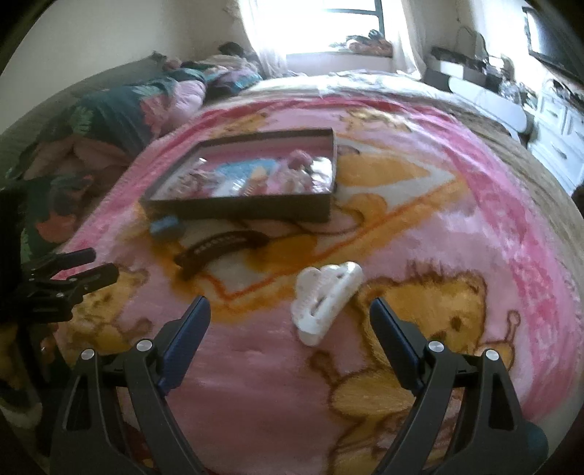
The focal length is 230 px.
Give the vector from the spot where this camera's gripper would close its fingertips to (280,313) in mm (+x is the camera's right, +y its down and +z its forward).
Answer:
(-9, 27, 56)

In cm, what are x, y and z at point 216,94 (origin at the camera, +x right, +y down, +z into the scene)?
(-44.3, -88.0, 109.7)

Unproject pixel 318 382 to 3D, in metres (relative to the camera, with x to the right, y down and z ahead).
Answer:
(0.021, 0.106, 0.141)

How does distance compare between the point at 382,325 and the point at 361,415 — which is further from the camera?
the point at 361,415

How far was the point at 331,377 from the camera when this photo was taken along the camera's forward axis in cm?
14.3

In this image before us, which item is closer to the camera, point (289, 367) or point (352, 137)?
point (289, 367)

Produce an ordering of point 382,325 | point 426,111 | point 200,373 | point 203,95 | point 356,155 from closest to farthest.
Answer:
1. point 382,325
2. point 200,373
3. point 356,155
4. point 426,111
5. point 203,95

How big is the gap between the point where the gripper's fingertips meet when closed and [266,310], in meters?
0.068

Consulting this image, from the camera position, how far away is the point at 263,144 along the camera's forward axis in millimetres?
430

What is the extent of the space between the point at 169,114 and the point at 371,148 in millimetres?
642

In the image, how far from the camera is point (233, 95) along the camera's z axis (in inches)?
43.66

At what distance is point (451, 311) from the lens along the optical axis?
15.6cm

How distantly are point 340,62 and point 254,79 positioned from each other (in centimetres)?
150.6

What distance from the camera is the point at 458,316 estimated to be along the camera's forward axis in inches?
5.97

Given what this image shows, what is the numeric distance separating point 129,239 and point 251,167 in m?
0.245

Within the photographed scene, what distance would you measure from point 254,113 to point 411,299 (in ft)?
2.340

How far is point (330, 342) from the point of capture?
0.161 metres

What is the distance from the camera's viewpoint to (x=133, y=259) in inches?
10.16

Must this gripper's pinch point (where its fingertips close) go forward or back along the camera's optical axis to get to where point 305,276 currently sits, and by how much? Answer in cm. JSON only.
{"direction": "forward", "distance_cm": 4.9}

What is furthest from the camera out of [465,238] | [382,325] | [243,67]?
[243,67]

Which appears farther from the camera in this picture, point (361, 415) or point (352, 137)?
point (352, 137)

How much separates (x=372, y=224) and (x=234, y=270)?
0.163 m

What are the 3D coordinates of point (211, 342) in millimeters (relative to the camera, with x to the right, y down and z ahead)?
(-67, 88, 170)

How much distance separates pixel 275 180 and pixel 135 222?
258 mm

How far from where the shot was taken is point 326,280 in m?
0.177

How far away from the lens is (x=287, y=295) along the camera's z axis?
0.198 m

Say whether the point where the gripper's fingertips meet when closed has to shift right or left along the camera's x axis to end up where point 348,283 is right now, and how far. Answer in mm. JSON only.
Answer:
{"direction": "right", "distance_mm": 46}
